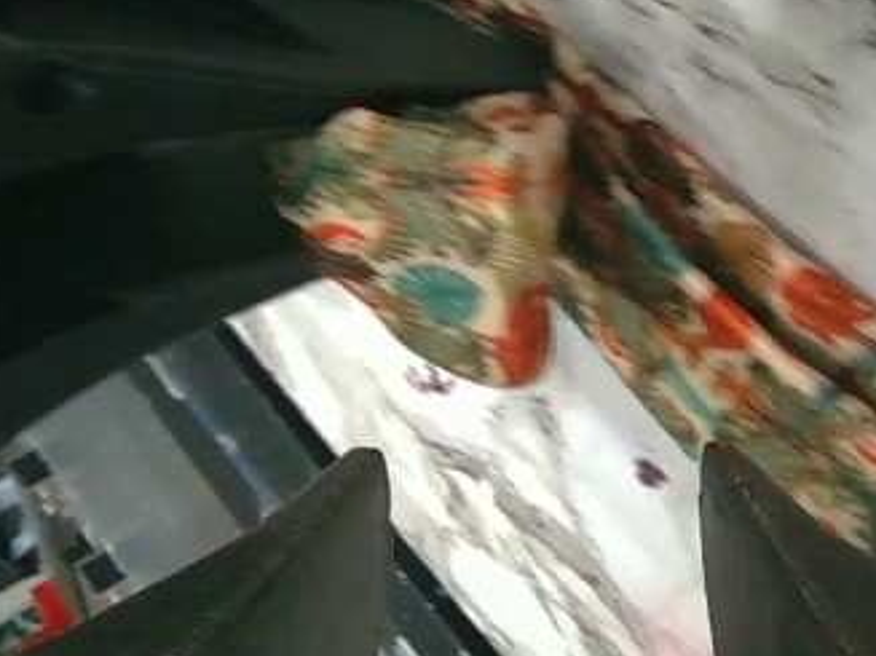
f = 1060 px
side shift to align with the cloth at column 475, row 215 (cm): left 1.0
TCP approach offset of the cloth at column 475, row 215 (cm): 3.4
